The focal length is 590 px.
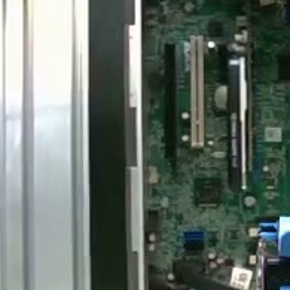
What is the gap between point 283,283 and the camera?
128 millimetres

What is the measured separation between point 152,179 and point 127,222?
15.4 centimetres

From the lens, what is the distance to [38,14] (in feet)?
1.696

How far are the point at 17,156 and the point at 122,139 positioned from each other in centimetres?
21.1

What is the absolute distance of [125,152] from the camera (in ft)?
1.032

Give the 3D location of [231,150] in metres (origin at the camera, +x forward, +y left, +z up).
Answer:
(0.393, -0.058, -0.004)

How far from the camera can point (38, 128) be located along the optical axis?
1.657 feet

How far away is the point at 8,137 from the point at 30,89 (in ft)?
0.140

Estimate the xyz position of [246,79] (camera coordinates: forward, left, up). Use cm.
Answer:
(39.5, -6.8, 4.4)

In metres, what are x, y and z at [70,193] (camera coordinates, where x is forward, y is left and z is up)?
(0.493, 0.058, -0.040)

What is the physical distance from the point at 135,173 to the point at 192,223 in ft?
0.506

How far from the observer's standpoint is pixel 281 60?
461mm

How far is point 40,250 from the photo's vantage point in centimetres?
49.3

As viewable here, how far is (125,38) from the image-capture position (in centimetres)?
32.3

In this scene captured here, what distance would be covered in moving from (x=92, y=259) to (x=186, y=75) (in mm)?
205

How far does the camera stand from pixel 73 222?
0.490 meters

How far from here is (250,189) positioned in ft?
1.490

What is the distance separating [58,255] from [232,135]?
18.5 centimetres
